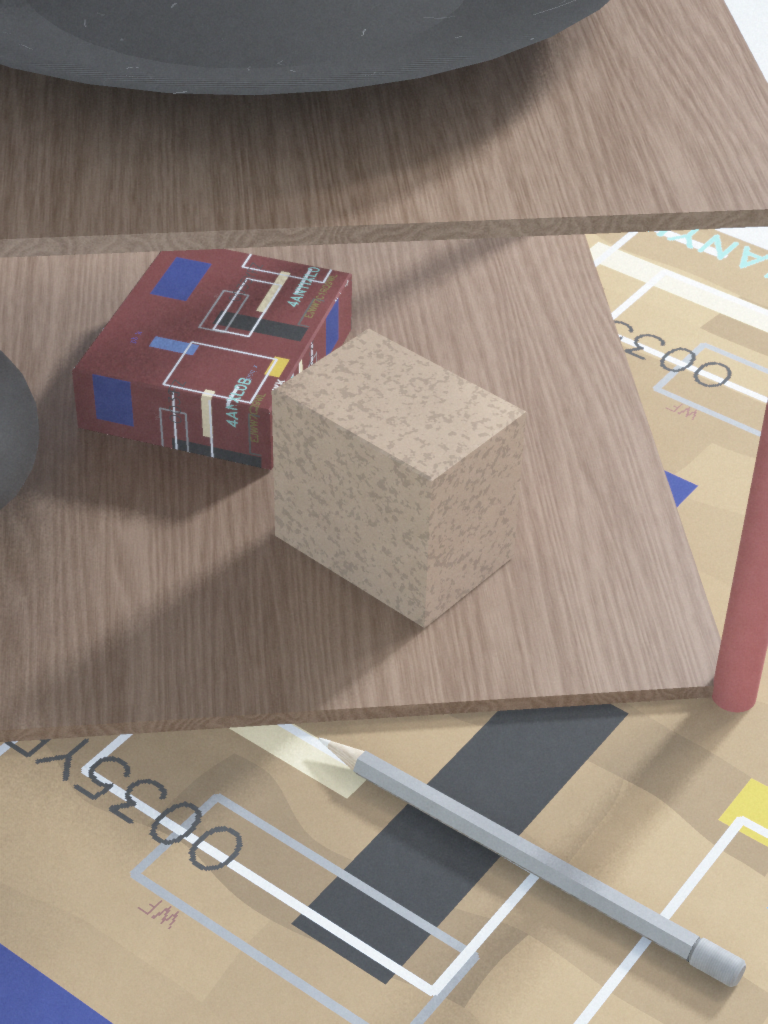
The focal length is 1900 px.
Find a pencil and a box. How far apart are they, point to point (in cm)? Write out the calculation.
Pencil: pixel (545, 865), depth ≈ 52.6 cm
Box: pixel (396, 474), depth ≈ 56.8 cm
Gap across the image ≈ 11.7 cm
Depth gap = 56.8 - 52.6 = 4.2 cm
Straight-line distance = √(gap across the image² + depth gap²) = √(11.7² + 4.2²) = 12.4 cm
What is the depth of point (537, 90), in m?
0.513
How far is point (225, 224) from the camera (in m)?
0.460
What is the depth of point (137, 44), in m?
0.520
